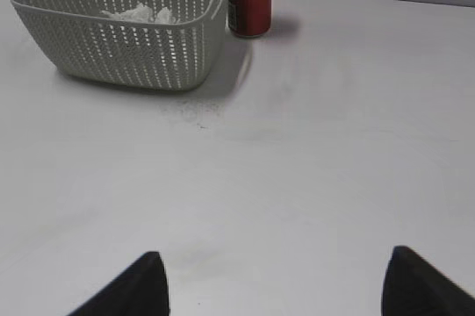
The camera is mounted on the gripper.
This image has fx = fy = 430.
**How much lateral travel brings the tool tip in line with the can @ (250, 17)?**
Should be 2.3 cm left.

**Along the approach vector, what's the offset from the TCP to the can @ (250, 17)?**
The can @ (250, 17): 43.2 cm.

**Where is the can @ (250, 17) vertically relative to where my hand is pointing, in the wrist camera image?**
Roughly 5.3 cm up.

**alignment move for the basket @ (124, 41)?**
13.8 cm left and 3.6 cm up, then it's aligned.

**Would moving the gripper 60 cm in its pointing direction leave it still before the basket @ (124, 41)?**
No.

